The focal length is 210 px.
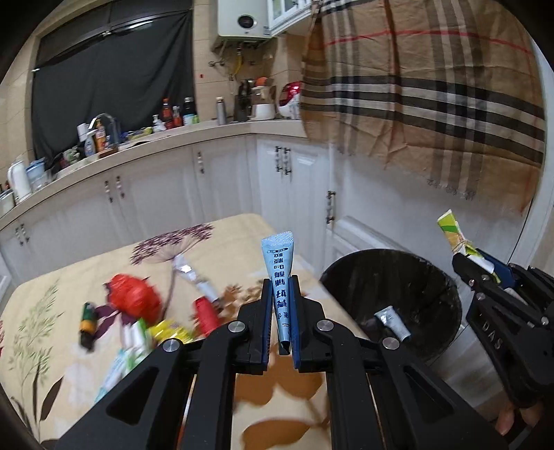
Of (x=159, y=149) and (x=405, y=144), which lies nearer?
(x=405, y=144)

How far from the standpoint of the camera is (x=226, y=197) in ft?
3.78

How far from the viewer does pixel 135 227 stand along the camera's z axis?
0.94m

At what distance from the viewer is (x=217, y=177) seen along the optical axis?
1.07 m

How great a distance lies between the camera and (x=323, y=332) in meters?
0.07

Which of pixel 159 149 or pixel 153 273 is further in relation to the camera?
pixel 159 149

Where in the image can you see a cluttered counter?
(208,128)

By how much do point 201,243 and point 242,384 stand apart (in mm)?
252

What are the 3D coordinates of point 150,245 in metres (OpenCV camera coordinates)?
(-0.246, 0.026, 0.349)

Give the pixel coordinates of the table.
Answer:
(62,287)

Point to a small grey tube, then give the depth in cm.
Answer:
(393, 320), 36.2 cm

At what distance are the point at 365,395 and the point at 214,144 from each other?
111.9cm

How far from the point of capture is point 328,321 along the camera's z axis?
0.08 m

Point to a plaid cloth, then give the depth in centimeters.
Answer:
(432, 97), 24.7 centimeters

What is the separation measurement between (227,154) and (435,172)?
3.187 ft

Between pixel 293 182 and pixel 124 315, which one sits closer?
pixel 124 315

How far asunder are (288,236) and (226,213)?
1110 mm

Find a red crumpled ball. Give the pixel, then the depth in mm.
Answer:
(133, 296), 193 mm

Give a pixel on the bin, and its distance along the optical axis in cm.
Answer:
(432, 287), 34.5 cm

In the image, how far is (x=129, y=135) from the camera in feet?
3.64

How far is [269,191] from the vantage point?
111.7 cm

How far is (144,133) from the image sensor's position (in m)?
1.17

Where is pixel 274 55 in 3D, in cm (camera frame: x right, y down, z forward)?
(-3.9, -127.9, 113.5)
